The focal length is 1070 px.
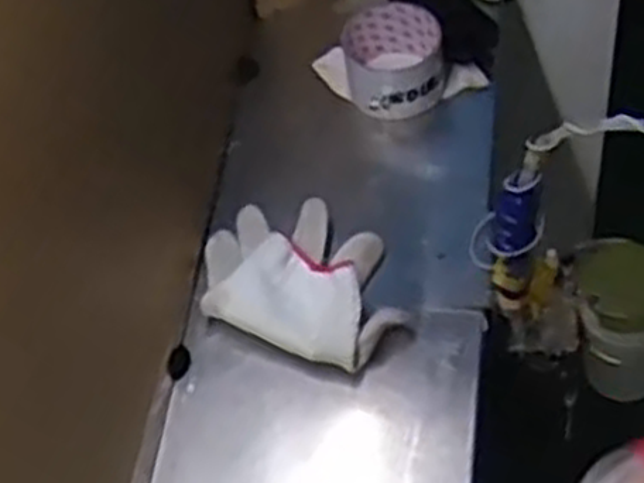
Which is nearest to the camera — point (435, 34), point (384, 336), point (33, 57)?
point (33, 57)

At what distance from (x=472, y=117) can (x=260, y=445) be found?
0.321m

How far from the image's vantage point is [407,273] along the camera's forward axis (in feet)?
2.563

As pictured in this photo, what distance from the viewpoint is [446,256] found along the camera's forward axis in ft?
2.566

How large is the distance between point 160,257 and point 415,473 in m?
0.254

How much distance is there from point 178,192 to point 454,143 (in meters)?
0.221

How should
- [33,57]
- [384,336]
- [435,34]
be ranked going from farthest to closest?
[435,34]
[384,336]
[33,57]

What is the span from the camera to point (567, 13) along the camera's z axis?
3.219ft

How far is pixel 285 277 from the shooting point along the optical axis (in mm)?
765

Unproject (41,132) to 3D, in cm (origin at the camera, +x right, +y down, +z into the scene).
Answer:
(-18.9, -7.4, 72.6)

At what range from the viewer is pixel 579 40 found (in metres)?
0.997

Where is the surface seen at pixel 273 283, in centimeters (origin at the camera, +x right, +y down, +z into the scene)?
(-3.4, 2.9, 76.6)

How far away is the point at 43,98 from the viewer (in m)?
0.709

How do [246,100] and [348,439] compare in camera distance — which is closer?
[348,439]

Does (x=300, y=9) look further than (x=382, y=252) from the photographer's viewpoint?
Yes

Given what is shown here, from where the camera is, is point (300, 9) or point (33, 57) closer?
point (33, 57)

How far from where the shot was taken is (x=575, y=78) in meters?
1.027

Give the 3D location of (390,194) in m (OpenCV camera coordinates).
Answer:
(0.053, -0.036, 0.824)

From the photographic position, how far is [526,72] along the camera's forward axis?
1021 mm

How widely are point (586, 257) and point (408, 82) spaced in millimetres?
194

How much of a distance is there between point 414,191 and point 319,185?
0.076m

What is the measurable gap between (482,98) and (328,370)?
279 millimetres

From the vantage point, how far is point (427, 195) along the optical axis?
812 mm
